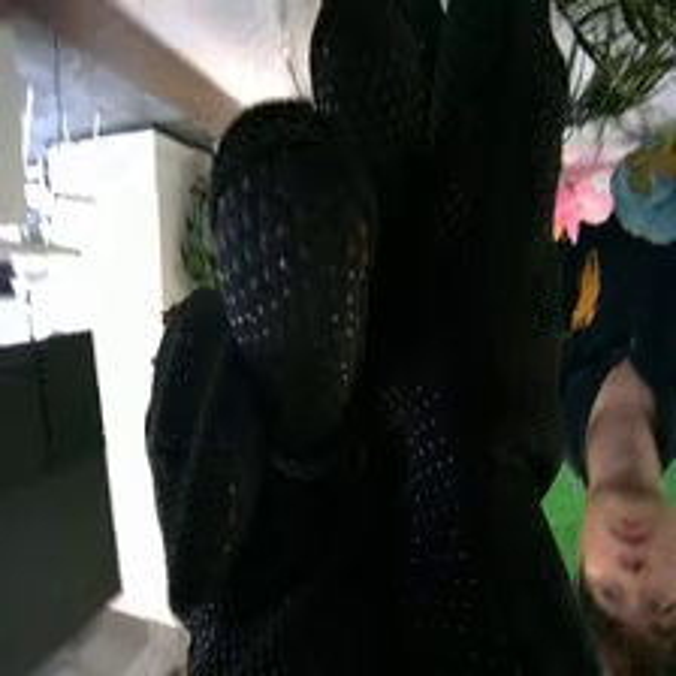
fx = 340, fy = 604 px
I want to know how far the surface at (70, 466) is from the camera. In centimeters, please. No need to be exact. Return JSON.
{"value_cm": 63}
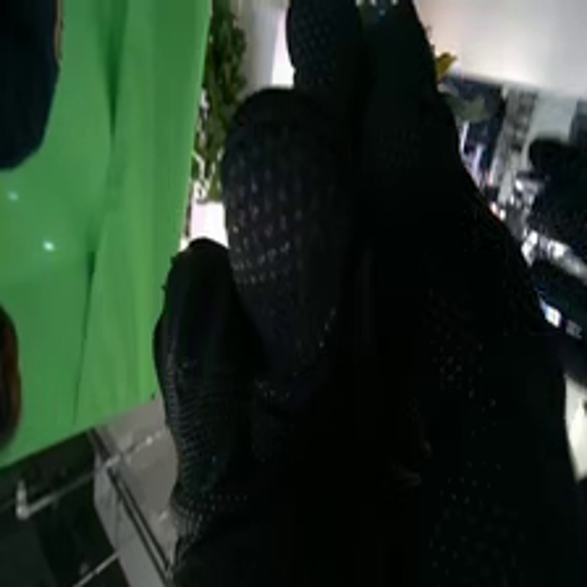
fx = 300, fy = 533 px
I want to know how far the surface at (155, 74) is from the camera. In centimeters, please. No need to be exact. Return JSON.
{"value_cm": 88}
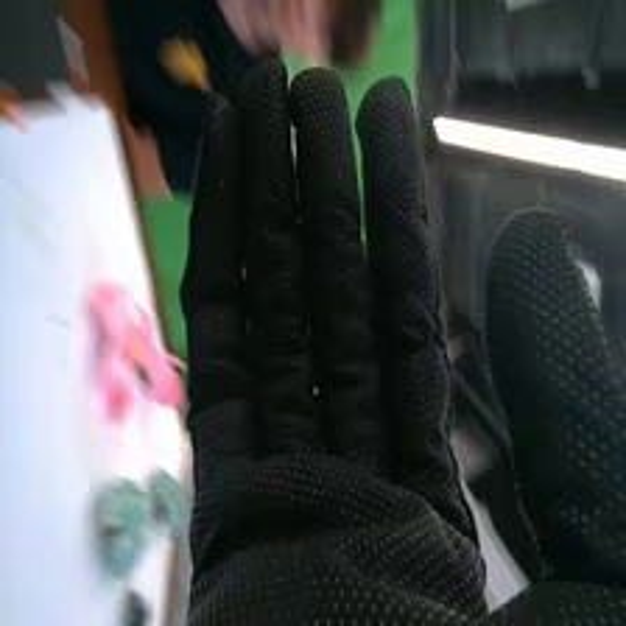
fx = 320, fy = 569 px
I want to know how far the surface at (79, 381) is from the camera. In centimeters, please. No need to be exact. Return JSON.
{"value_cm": 25}
